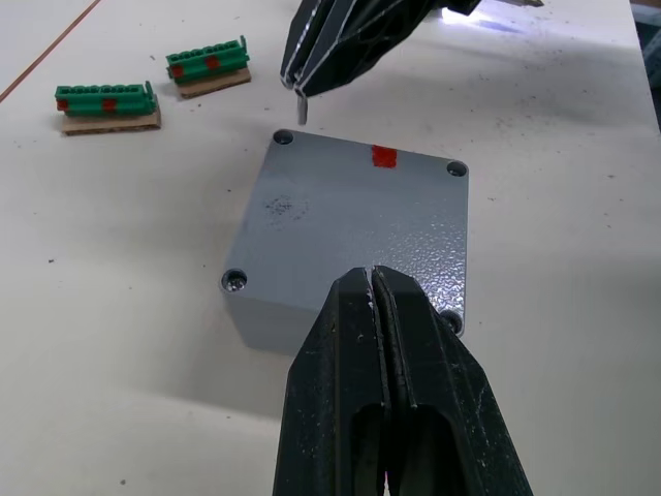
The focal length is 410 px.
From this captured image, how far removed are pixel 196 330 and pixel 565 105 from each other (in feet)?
0.866

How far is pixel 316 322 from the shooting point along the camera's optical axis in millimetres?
76

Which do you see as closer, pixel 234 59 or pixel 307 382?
pixel 307 382

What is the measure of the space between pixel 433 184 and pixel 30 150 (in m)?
0.213

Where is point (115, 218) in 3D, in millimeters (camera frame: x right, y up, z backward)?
(-106, 14, -198)

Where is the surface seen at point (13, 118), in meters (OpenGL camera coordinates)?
(-0.180, 0.073, -0.228)

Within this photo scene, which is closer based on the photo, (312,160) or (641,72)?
(312,160)

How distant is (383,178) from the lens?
14.6 cm

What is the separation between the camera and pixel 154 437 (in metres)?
0.151

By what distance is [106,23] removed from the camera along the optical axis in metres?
0.277

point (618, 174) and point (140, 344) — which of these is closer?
point (140, 344)

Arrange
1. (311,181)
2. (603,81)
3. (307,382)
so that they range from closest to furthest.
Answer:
(307,382) → (311,181) → (603,81)

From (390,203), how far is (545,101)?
0.626 feet

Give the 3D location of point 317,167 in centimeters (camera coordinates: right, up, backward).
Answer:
(-0.5, 2.8, -14.6)

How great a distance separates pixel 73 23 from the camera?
272 millimetres

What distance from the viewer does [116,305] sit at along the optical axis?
0.576ft

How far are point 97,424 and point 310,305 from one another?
0.102 m

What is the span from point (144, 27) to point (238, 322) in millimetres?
244

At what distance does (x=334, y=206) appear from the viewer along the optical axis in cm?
13.8

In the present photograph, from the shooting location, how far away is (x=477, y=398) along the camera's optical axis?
0.199 ft

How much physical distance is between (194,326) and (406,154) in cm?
11.2

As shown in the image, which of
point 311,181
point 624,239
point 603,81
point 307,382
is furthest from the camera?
point 603,81

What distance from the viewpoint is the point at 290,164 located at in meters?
0.146
